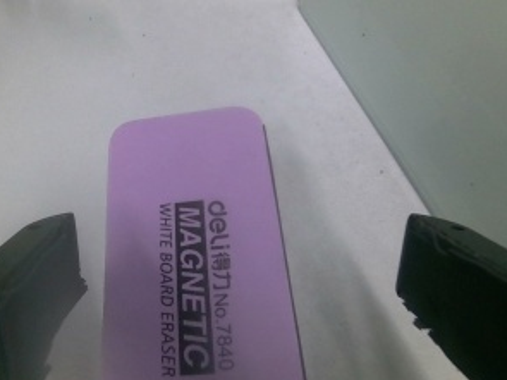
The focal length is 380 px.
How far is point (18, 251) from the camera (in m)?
0.07
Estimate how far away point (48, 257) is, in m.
0.08
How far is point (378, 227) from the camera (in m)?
0.13
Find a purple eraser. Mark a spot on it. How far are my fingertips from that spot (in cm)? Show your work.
Where the fingertips would meet: pixel (233, 227), depth ≈ 11.2 cm
Purple eraser: pixel (203, 349), depth ≈ 9.1 cm
Ahead = object depth - fingertip depth = 9.1 - 11.2 = -2.1 cm
Right of the fingertips ≈ -0.9 cm
Down from the fingertips ≈ 2.9 cm
Distance = √(ahead² + right² + down²) = √((-2.1)² + (-0.9)² + 2.9²) = 3.7 cm
